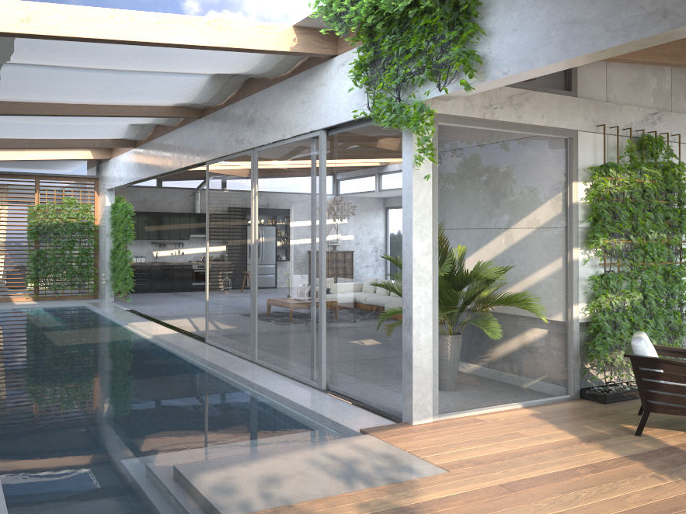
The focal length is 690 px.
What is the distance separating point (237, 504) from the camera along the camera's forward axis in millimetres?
4096

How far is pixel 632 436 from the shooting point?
5.56 meters

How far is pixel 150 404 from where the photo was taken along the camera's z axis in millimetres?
6825

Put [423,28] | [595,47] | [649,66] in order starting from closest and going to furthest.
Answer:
[595,47]
[423,28]
[649,66]

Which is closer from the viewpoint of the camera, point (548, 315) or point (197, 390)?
point (548, 315)

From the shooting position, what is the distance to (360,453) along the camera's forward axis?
5.09m

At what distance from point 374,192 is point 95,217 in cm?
1280

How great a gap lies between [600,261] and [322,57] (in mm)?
3497

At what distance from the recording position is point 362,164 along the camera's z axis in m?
6.65

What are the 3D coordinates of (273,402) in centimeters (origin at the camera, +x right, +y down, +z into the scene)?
(-70, 147, 695)

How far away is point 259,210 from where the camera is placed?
8598mm

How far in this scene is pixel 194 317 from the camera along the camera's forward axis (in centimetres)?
1353

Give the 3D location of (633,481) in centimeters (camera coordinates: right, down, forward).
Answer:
(190, 147, 453)

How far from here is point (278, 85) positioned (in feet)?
26.4

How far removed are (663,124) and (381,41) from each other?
11.6 feet

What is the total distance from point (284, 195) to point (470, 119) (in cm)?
264

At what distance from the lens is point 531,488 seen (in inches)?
173

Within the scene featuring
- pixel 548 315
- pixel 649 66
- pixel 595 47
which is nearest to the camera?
pixel 595 47

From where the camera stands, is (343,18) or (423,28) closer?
(423,28)

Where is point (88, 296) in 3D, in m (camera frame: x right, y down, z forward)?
(-6.46, 1.02, 17.42)

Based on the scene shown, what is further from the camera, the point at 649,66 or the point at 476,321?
the point at 649,66

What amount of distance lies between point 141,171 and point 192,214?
6463 millimetres

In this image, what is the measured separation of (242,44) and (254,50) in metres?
0.14
